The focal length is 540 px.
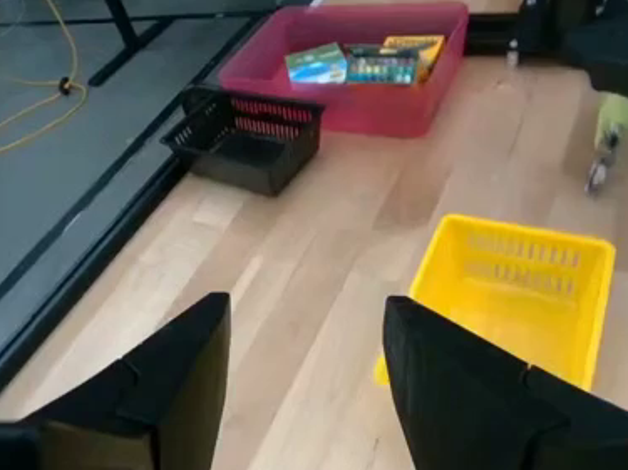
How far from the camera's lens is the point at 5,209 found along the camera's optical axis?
2.173 meters

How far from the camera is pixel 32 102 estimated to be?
2876mm

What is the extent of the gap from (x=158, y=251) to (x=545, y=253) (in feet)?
1.155

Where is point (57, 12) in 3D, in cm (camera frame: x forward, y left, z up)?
(387.2, 194.2, 169.1)

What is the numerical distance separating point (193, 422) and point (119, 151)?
2434 mm

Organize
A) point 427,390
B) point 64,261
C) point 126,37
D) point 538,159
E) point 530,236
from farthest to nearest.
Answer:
point 126,37 → point 64,261 → point 538,159 → point 530,236 → point 427,390

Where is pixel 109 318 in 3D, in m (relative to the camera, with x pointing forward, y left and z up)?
(0.490, 0.191, -0.078)

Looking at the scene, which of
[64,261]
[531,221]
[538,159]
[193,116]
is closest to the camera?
[531,221]

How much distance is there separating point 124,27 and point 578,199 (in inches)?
123.60

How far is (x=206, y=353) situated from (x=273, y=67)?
2.282 ft

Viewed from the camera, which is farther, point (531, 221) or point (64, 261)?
point (64, 261)

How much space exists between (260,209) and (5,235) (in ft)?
6.222

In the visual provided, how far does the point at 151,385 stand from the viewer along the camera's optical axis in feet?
0.214

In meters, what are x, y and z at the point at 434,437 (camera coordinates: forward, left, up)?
(0.085, -0.018, -0.031)

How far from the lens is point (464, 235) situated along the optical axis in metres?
0.425

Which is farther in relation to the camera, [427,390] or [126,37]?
[126,37]

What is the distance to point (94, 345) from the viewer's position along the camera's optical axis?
471mm

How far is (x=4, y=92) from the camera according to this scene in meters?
3.050

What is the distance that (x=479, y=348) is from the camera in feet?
0.274

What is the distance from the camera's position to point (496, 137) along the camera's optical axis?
571 millimetres

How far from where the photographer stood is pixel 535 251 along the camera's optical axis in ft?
1.324

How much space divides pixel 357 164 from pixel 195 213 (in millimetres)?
181

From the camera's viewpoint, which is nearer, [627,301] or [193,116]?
[627,301]
